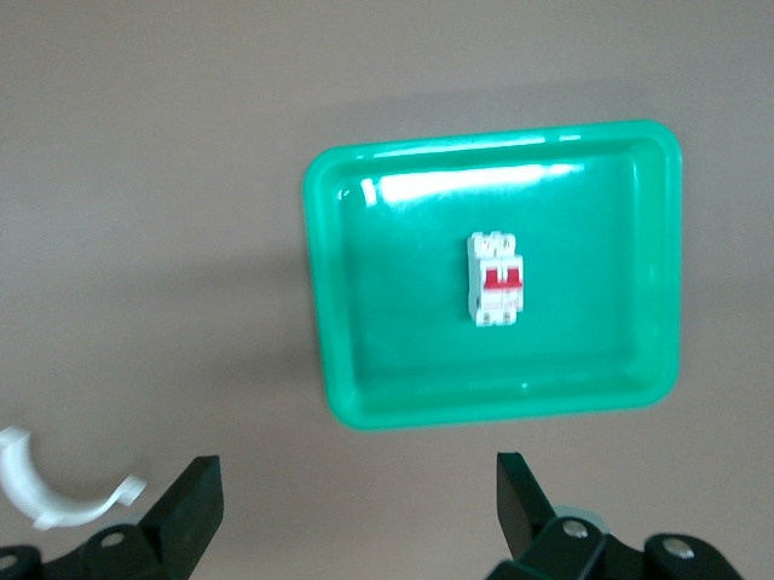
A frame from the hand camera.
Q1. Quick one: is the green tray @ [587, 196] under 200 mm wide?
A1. nope

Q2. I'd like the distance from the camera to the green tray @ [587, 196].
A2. The range from the camera to the green tray @ [587, 196] is 0.436 m.

